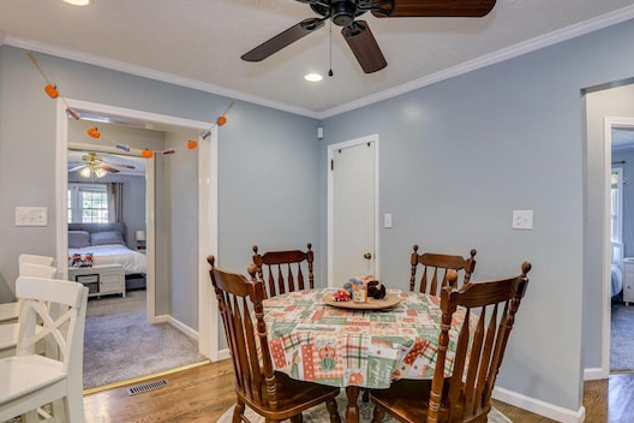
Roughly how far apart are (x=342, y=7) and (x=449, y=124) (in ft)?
5.37

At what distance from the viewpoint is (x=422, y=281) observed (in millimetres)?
2614

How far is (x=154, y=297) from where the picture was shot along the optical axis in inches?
171

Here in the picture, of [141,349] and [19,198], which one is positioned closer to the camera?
[19,198]

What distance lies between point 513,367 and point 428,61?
2.23 m

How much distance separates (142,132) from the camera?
14.2ft

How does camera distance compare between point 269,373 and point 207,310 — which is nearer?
point 269,373

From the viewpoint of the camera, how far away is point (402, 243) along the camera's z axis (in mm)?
3115

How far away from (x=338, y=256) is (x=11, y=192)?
262 centimetres

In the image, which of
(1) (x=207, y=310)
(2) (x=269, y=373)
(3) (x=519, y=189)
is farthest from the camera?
(1) (x=207, y=310)

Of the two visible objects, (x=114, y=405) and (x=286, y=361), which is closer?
(x=286, y=361)

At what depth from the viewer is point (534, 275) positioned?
230 cm

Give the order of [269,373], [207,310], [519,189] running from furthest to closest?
[207,310] > [519,189] > [269,373]

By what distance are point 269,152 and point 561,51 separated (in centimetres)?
244

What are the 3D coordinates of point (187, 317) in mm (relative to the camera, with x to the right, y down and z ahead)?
(-1386, 1153, 3953)

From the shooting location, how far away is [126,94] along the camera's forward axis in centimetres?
282

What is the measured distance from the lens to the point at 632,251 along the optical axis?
5.44 metres

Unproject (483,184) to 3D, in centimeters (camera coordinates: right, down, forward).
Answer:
(121, -19, 259)

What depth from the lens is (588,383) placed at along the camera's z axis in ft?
8.72

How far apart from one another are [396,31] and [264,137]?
169 cm

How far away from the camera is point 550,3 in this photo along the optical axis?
1899 millimetres

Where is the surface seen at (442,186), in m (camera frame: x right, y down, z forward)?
(1.00, -0.19, 2.84)

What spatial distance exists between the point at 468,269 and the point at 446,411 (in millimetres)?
1055
